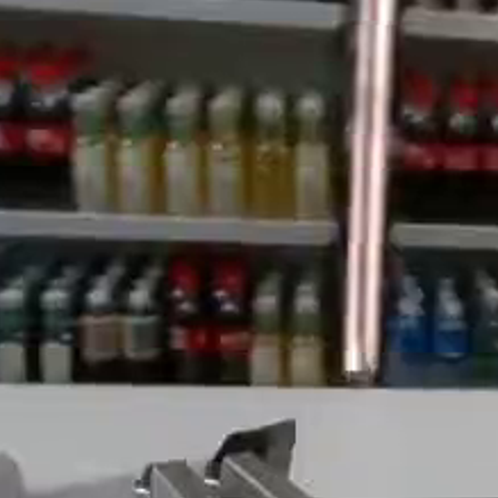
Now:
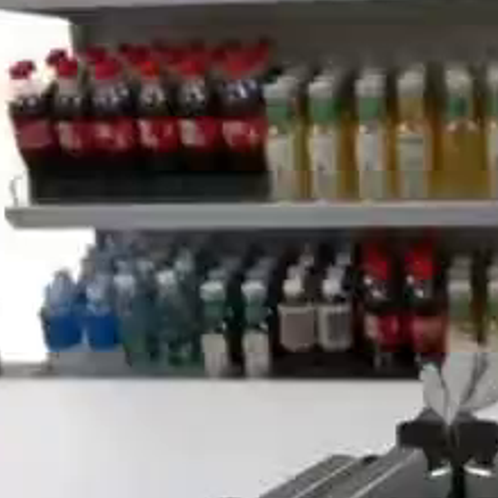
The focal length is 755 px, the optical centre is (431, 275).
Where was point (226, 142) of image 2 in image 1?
[30, 148]
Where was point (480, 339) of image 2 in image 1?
[285, 352]
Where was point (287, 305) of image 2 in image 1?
[93, 316]
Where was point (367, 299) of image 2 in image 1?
[175, 311]
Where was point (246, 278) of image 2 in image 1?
[48, 287]
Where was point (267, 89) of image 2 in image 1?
[76, 99]
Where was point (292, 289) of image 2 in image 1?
[98, 300]
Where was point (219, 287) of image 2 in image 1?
[18, 296]
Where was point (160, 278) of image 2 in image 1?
out of view
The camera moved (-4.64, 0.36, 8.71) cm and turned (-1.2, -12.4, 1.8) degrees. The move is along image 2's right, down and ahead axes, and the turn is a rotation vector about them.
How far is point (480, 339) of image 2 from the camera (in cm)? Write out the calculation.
Same point in image 1: (285, 352)
Lens distortion: small
With the camera's turn undone = (285, 352) rotated by (1.2, 12.4, -1.8) degrees = (452, 337)
Parallax in x = 452 - 480 = -28 px
Pixels from centre = 452 - 431 = 21 px
Depth = (focal length * move right - pixels from centre * move ahead) / parallax = (755 * (-4.64) - 21 * 8.71) / (-28) = (-3503.2 - 182.91) / (-28) = -3686.11 / (-28) = 131.6 cm
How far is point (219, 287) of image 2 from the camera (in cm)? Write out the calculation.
Same point in image 1: (18, 296)
Lens distortion: small
With the camera's turn undone = (18, 296) rotated by (1.2, 12.4, -1.8) degrees = (211, 288)
Parallax in x = 211 - 219 = -8 px, too small to triangulate
Depth by eye: about 132.2 cm
